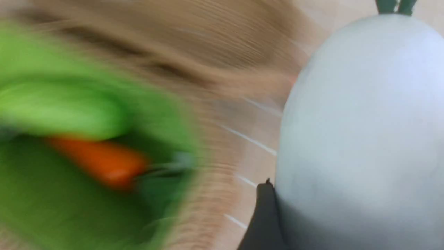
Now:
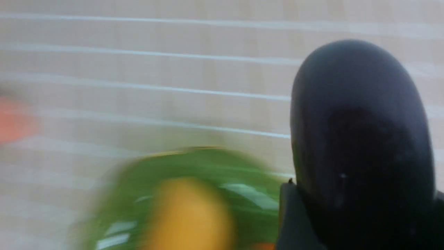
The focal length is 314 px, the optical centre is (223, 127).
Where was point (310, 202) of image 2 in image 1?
on the gripper
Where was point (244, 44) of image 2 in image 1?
out of view
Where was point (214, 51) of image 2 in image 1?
out of view
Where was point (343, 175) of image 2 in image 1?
moved
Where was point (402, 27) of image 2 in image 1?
out of view
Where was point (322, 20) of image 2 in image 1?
out of view
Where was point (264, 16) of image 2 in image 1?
out of view
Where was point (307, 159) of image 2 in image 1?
on the gripper
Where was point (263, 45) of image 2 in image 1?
out of view
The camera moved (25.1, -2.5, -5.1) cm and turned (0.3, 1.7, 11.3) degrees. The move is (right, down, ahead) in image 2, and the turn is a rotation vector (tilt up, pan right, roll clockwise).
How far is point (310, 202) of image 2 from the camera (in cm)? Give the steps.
Same point in image 1: it moves with the camera, so can't triangulate
Depth by eye: about 10.0 cm
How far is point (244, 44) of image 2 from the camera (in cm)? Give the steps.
Same point in image 1: out of view, so can't triangulate
Depth by eye: about 37.2 cm
